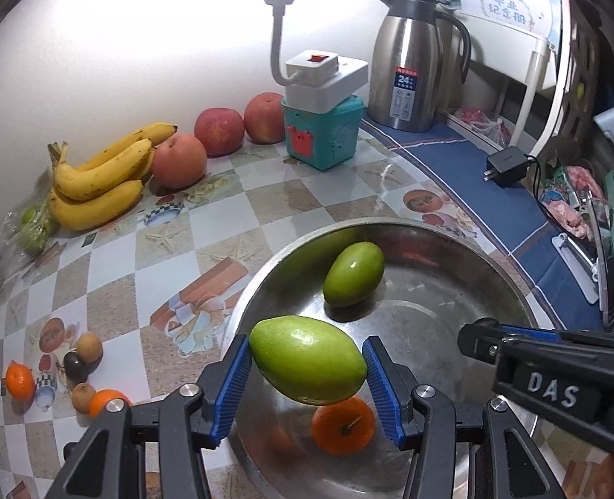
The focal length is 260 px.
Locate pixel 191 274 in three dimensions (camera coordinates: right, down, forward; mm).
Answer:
(-103, 21, 216)

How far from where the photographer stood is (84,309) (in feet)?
0.619

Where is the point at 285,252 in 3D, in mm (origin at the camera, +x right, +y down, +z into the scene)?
(-16, 2, 191)

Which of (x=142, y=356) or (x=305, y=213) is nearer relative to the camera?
(x=142, y=356)

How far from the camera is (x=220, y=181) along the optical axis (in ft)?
0.998

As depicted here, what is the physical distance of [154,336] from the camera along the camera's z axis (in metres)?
0.178

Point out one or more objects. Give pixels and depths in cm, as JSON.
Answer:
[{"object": "glossy oval green fruit", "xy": [308, 359], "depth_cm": 9.5}]

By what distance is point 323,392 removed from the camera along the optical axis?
0.094 m

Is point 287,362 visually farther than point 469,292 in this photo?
No

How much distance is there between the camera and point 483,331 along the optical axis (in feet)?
0.368

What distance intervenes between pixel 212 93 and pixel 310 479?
1.559ft

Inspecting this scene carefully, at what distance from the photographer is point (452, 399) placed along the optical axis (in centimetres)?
14.5

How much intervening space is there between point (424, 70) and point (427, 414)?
468 mm

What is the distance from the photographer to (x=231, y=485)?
111 mm

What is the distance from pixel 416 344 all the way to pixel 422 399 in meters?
0.116

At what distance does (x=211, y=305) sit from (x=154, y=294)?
0.194 ft

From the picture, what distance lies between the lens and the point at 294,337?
0.101m

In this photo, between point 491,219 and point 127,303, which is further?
point 491,219
